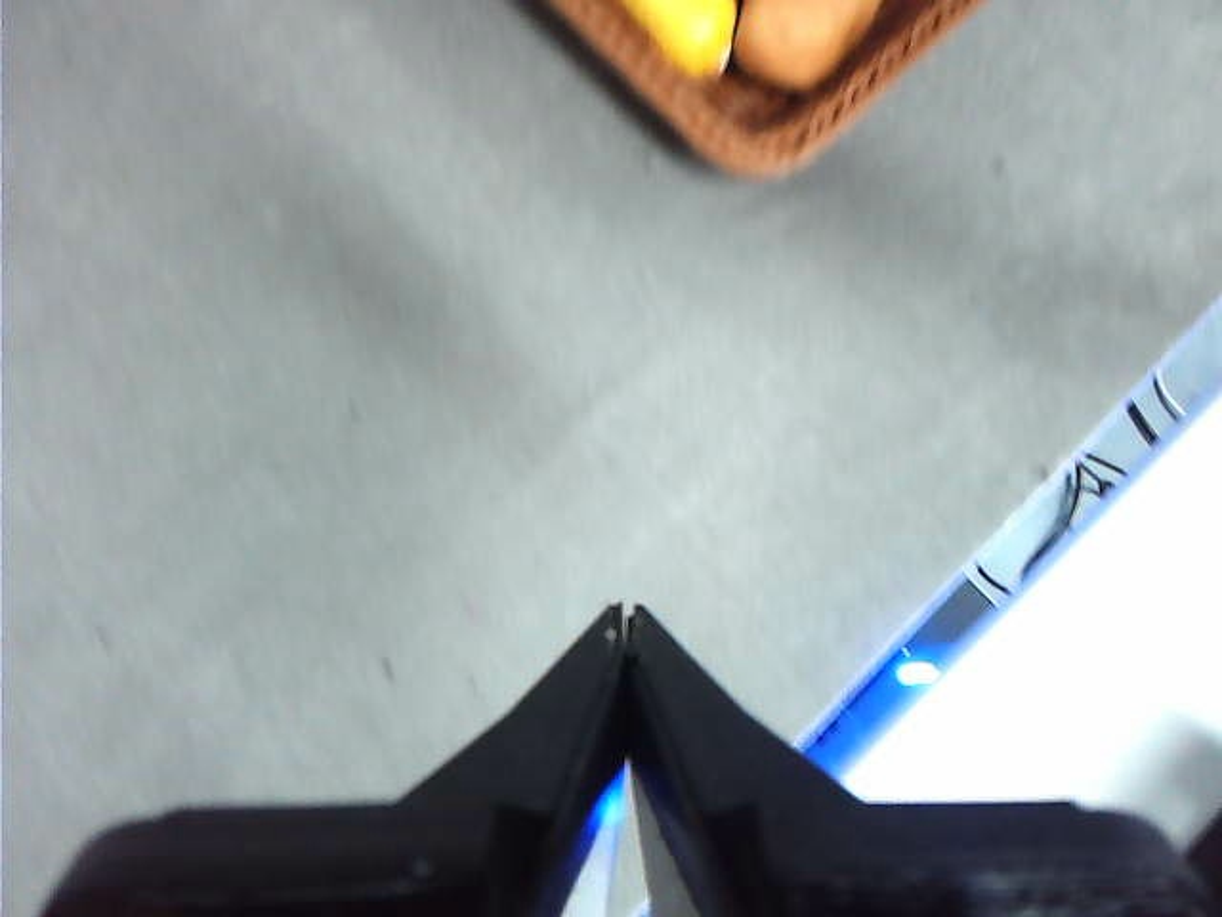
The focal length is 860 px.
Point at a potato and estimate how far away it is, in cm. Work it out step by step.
Position in the image: (791, 42)
Edges: (734, 45), (852, 45)
Size in the image = 852 − 734 = 118 px
True size ≈ 5.8 cm
Distance = focal length × true size ÷ size in the image = 860 × 5.8 ÷ 118 = 42.3 cm
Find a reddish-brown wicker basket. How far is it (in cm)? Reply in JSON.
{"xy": [749, 148], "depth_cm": 38.2}
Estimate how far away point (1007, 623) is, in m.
0.41
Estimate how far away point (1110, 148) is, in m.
0.45
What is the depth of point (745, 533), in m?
0.41
